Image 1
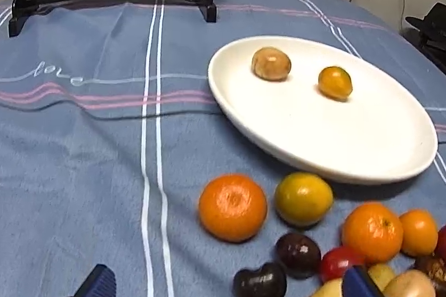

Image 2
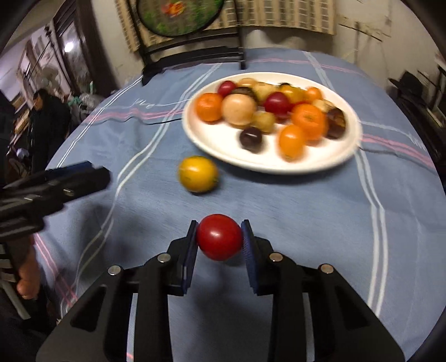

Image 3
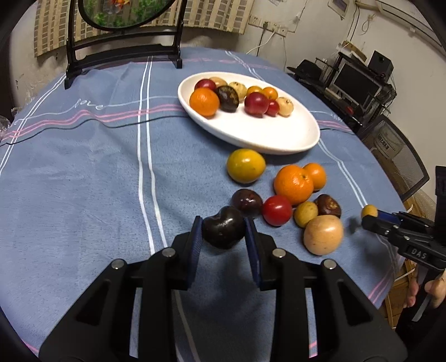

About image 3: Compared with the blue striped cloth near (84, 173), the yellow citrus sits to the right in the photo.
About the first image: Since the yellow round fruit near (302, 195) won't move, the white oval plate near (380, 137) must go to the left in the image to meet it.
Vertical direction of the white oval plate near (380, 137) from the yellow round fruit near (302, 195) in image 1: up
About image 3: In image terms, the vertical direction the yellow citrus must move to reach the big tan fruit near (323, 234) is down.
